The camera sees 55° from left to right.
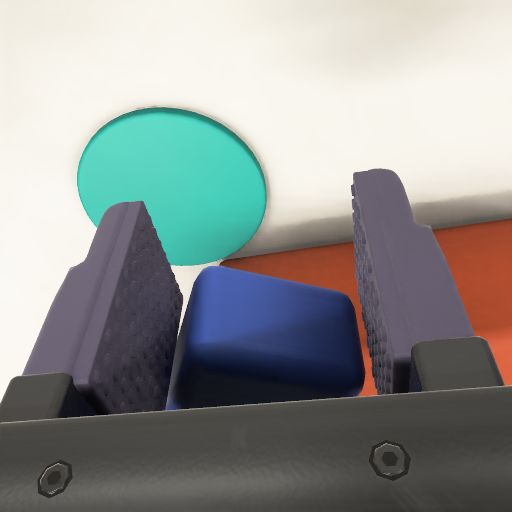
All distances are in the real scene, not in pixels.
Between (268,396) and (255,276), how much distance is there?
0.03m

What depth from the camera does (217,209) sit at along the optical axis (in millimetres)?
264

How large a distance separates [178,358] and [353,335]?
4.3cm

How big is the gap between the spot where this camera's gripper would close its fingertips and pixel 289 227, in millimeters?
150

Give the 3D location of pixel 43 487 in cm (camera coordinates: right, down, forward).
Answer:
(-2.8, 3.0, 6.4)

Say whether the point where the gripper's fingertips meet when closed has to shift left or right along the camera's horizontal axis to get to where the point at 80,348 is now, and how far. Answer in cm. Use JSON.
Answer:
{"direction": "left", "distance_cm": 3.3}

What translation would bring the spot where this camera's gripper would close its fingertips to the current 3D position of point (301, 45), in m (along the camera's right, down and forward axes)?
(0.019, -0.086, 0.078)

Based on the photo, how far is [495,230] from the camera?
0.858 ft

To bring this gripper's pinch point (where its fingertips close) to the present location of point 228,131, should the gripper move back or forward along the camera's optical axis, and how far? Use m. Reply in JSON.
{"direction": "forward", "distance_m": 0.104}

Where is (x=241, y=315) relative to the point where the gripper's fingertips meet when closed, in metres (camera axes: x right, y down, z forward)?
(-0.004, 0.017, -0.017)

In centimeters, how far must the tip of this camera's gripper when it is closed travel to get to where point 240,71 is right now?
11.7

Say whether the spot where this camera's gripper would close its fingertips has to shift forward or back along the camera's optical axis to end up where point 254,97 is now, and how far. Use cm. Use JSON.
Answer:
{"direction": "forward", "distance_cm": 9.5}

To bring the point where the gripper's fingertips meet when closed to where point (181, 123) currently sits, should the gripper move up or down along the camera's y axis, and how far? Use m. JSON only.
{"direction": "up", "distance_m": 0.058}

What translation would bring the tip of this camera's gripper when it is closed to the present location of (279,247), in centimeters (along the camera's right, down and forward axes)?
(1.3, -0.1, 15.9)

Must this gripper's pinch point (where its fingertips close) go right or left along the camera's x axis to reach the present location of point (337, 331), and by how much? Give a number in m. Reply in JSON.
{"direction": "right", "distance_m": 0.019}

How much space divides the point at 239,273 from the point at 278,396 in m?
0.03

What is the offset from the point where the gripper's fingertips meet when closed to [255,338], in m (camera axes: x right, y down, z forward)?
(-0.001, 0.022, -0.021)

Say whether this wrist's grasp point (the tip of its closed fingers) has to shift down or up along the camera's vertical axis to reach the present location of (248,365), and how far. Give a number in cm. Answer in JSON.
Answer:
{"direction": "down", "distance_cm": 2.8}

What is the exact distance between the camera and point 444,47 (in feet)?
0.69

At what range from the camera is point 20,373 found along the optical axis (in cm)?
38.8
